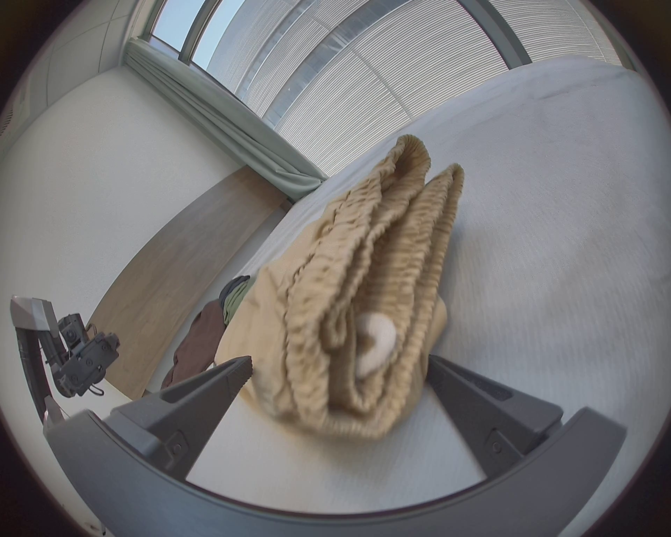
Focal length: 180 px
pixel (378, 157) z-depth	49cm
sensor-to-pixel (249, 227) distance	103cm
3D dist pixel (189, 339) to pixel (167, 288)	51cm
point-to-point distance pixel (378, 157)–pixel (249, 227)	85cm
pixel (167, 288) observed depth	66cm
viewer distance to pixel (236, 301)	35cm
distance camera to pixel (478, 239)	9cm
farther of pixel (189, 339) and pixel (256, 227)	Pixel (256, 227)
